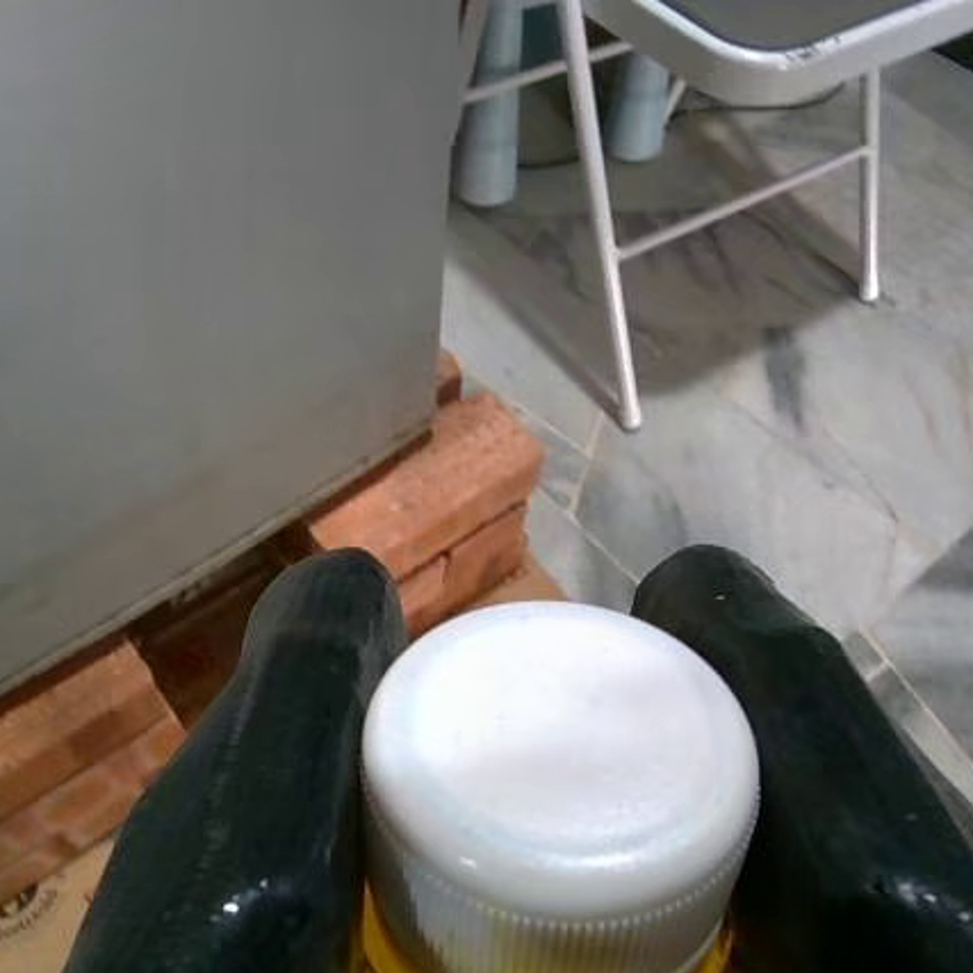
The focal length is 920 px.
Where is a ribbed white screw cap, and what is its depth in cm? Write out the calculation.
Position in the image: (561, 762)
Edge pixels: (364, 756), (738, 874)
Span in pixels = √((738 - 364)² + (874 - 756)²) = 392 px
Physical span ≈ 2.7 cm
Depth = focal length · physical span / span in pixels = 920 · 2.7 / 392 = 6.3 cm
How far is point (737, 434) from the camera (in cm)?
106.7
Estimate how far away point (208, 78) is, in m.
0.400
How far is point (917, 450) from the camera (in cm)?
107.5
